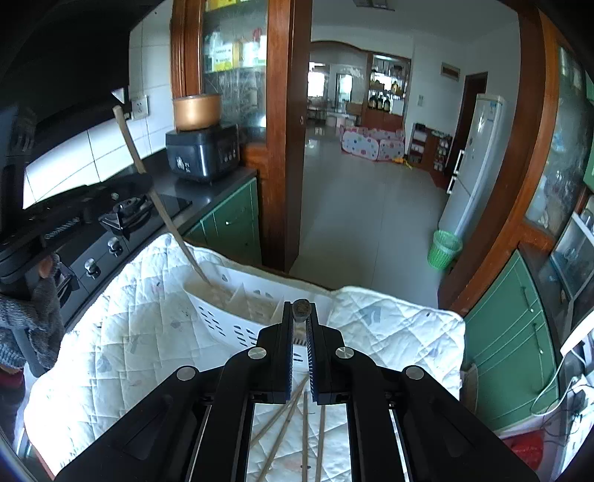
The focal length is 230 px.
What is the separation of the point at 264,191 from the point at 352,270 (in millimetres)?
882

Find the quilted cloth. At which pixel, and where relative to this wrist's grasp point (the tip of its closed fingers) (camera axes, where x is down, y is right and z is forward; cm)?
[390,323], offset (9.7, 17.8, 26.3)

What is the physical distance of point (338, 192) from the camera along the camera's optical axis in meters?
2.492

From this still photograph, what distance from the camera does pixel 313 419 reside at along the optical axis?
276 mm

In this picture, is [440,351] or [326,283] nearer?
[440,351]

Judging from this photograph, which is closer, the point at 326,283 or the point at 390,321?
the point at 390,321

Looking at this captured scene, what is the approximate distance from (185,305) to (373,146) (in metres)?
3.726

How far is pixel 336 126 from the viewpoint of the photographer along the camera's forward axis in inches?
167.40

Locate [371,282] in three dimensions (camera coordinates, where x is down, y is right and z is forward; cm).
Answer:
(21.3, 53.5, 154.1)

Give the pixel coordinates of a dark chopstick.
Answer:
(302, 309)

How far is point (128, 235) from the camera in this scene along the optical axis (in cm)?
61.7

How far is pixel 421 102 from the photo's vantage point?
2.885 meters

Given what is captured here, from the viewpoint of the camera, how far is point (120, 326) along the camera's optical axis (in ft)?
1.180

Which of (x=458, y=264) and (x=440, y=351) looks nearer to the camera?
(x=440, y=351)

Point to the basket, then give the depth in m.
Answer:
(223, 319), 0.279 m

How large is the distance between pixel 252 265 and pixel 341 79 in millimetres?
4513

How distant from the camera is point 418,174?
10.697ft

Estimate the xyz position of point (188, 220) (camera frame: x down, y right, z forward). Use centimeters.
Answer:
(-10.6, -35.4, 69.1)

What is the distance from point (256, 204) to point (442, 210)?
2.419 m

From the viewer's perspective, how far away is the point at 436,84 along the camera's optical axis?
254.0cm
